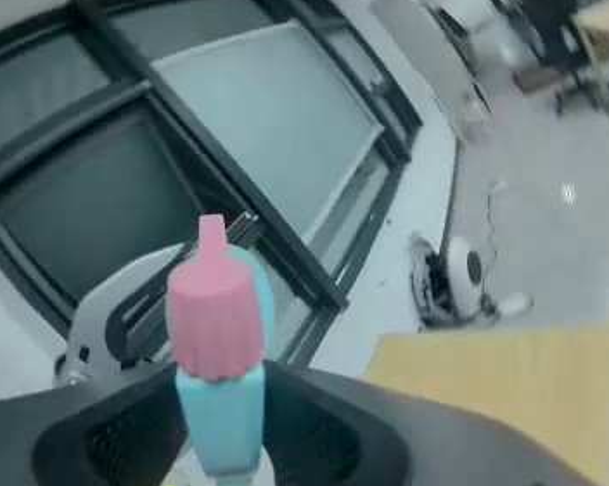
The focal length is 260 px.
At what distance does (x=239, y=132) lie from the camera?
1.297 m

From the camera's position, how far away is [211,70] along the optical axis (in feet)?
4.098

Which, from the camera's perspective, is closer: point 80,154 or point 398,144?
point 80,154

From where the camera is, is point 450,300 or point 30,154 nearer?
point 30,154

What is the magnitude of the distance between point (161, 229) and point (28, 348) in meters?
0.763

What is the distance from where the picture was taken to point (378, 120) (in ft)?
7.563

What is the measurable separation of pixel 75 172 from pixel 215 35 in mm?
1340

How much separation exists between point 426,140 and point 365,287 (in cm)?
204.7

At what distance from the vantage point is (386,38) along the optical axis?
2444 mm

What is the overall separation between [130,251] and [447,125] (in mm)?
3322

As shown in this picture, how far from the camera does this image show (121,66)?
0.862 metres

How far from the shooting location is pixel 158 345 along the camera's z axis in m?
0.777

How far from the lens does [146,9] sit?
106.4cm

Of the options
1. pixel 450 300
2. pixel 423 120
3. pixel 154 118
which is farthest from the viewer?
pixel 423 120

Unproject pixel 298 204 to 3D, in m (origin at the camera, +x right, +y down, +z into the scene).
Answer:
(-0.030, -0.215, 1.490)

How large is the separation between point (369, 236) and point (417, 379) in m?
1.370

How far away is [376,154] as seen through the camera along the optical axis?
2446mm

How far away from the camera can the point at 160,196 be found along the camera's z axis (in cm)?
104.4

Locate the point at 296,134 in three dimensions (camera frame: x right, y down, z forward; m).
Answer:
(-0.027, -0.686, 1.598)

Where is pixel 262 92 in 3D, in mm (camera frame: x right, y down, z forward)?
(-220, -933, 1472)

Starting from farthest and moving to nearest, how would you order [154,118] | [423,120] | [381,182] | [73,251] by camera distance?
[423,120]
[381,182]
[154,118]
[73,251]

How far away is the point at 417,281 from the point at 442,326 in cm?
24.6

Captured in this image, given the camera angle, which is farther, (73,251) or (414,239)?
(414,239)
